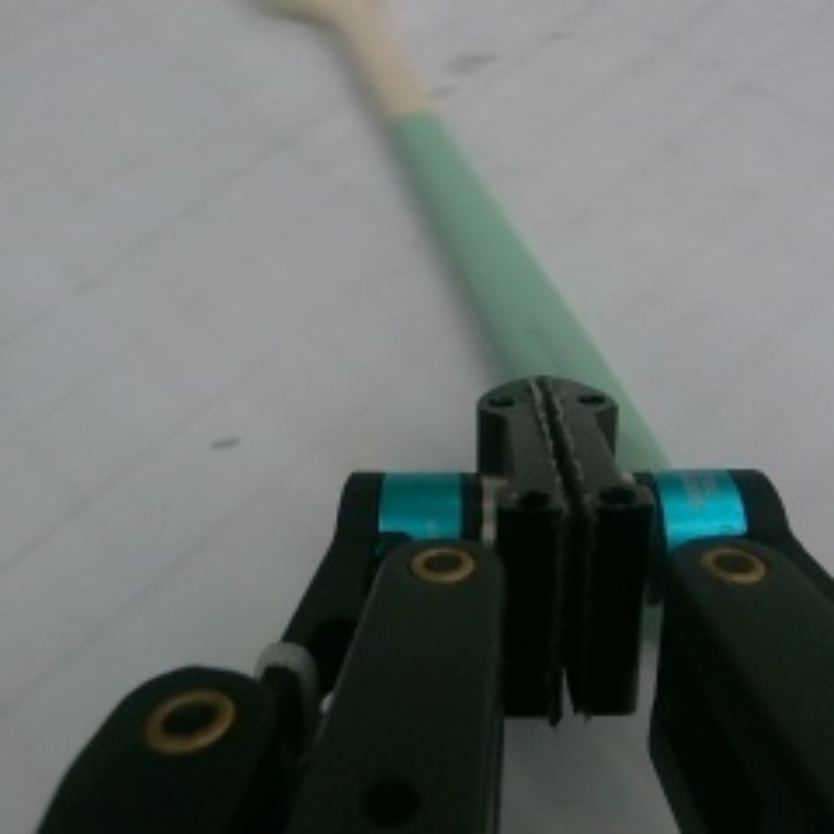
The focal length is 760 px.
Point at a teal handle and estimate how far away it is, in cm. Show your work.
Position in the image: (536, 335)
Endpoints: (483, 327), (549, 282)
Apparent size = sqrt((549 - 483)^2 + (327 - 282)^2) = 80 px
True size: about 1.4 cm
Distance = focal length * true size / apparent size = 760 * 1.4 / 80 = 13.3 cm
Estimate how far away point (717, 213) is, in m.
0.133
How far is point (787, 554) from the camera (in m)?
0.076
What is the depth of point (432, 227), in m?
0.138
